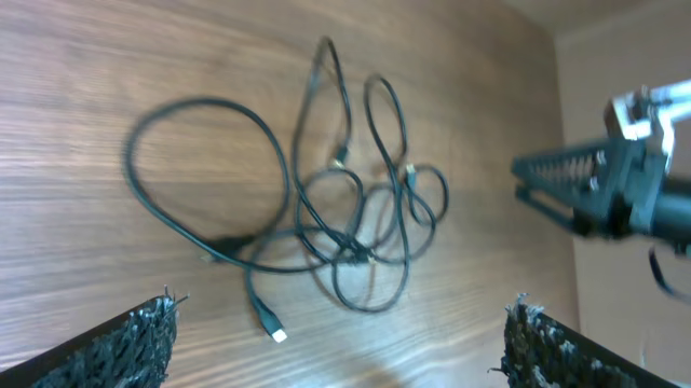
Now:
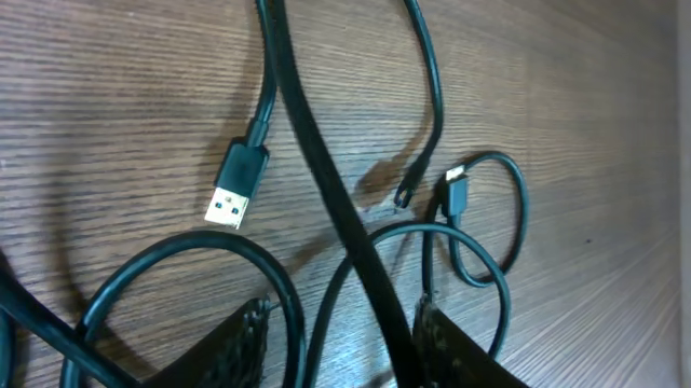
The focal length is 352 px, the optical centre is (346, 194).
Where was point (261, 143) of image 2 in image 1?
[344, 147]
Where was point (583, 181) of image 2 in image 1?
[486, 192]
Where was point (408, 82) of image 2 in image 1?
[393, 133]
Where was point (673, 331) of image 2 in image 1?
[567, 310]
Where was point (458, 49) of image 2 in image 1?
[414, 121]
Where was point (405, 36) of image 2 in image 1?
[392, 115]
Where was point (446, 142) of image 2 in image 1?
[409, 158]
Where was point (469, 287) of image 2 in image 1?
[418, 224]
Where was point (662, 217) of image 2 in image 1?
[552, 229]
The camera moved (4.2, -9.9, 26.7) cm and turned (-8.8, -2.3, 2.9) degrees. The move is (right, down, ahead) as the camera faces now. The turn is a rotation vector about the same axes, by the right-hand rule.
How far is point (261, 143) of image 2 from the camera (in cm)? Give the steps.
Match in image 1: (344, 147)
Lens distortion: small
Corrected for the turn = (344, 147) rotated by (8.8, 2.3, -2.9) degrees = (354, 90)
Parallax in x = 354 - 261 = 93 px
Pixels from centre = 354 - 346 = 8 px
Depth = (focal length * move right - pixels from centre * move ahead) / parallax = (352 * 4.2 - 8 * 26.7) / 93 = (1478.4 - 213.6) / 93 = 1264.8 / 93 = 13.6 cm
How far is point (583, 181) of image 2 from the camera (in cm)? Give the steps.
Match in image 1: (486, 192)
Lens distortion: small
Corrected for the turn = (486, 192) rotated by (8.8, 2.3, -2.9) degrees = (503, 129)
Parallax in x = 503 - 583 = -80 px
Pixels from centre = 503 - 346 = 157 px
Depth = (focal length * move right - pixels from centre * move ahead) / parallax = (352 * 4.2 - 157 * 26.7) / (-80) = (1478.4 - 4191.9) / (-80) = -2713.5 / (-80) = 33.9 cm
